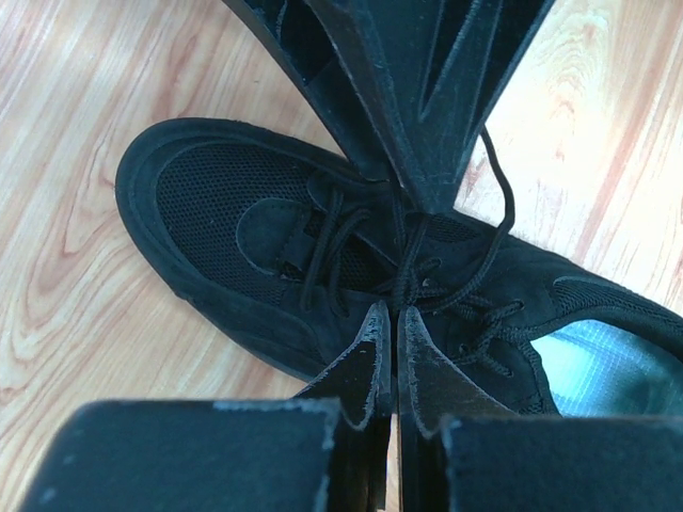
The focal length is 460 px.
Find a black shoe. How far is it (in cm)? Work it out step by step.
Position in the image: (260, 258)
Endpoints: (192, 303), (317, 148)
Size in pixels = √((317 - 192)² + (303 - 148)²) = 199 px
Actual size ≈ 8.1 cm
Distance from the camera = focal length · actual size / size in pixels = 460 · 8.1 / 199 = 18.7 cm
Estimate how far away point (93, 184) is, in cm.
23.0
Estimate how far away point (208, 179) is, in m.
0.174
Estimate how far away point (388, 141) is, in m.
0.130
